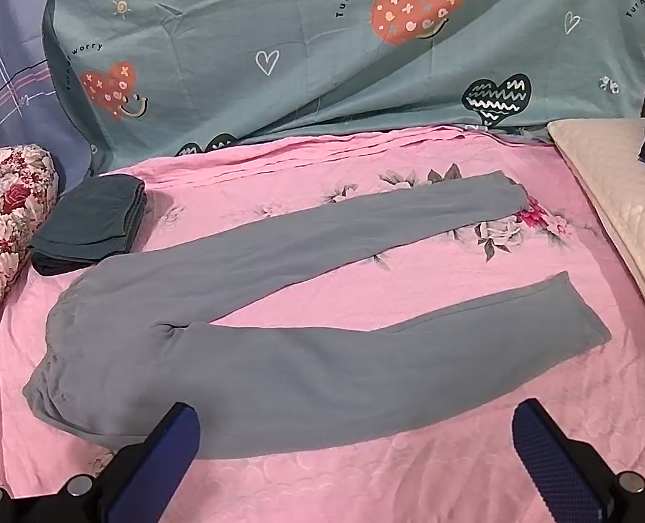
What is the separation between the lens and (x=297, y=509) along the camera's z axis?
255 mm

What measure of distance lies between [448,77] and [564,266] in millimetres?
384

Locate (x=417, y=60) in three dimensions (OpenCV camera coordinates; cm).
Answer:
(15.7, -35.8, 58.2)

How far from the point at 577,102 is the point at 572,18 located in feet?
0.585

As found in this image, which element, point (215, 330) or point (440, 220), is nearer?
point (215, 330)

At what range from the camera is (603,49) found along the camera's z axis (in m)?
0.493

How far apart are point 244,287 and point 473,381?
28.5 centimetres

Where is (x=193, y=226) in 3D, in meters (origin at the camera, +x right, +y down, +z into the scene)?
(-0.202, -0.058, 0.567)

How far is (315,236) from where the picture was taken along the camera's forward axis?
1.643 ft

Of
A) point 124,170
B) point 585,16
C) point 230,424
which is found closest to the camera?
point 230,424

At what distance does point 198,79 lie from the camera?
2.026ft

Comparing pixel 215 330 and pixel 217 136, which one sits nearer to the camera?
pixel 215 330

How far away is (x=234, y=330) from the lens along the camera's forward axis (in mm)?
404

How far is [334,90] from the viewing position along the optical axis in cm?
61.5

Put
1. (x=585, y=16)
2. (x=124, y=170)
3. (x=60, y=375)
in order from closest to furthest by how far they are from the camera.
1. (x=60, y=375)
2. (x=585, y=16)
3. (x=124, y=170)

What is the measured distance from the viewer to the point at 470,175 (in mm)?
551

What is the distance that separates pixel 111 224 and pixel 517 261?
0.572 meters

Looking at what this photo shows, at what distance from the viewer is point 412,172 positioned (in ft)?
1.873

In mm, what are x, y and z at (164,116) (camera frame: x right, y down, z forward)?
(-321, -296, 675)

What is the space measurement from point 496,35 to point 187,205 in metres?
0.610

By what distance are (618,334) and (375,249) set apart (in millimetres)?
323

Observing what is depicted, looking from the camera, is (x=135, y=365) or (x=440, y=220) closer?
(x=135, y=365)

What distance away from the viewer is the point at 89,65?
1.868ft
